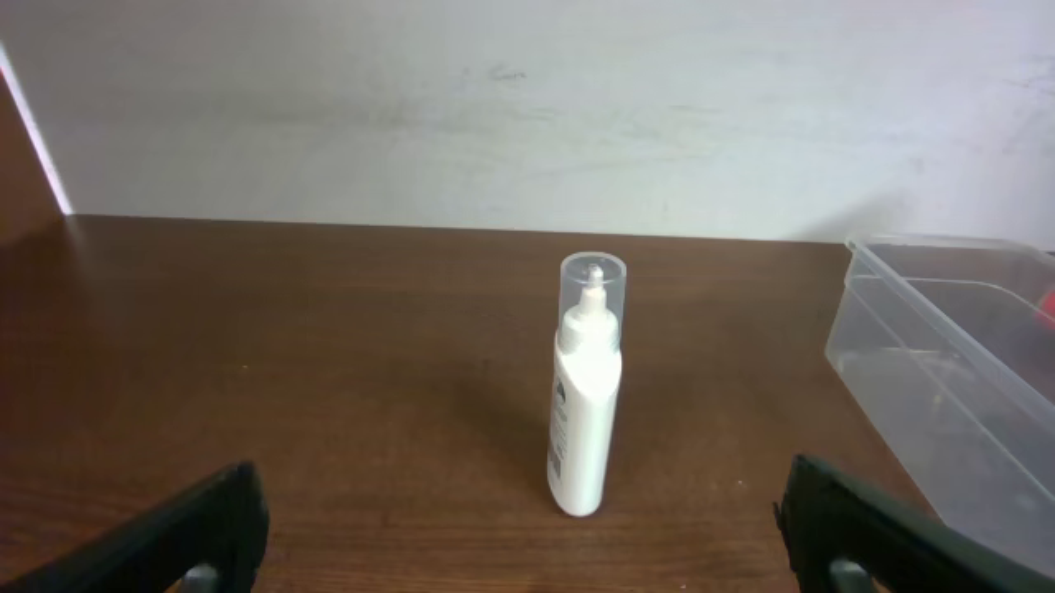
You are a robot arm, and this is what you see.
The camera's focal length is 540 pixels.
In the picture, is moving to the container at (940, 353) from the centre a move away from or towards the right edge?
[A] away from
[B] towards
Answer: [B]
Want the container at (940, 353) closer to the image centre? Push it from which side, left or right?
[A] right
[B] left
Answer: [A]
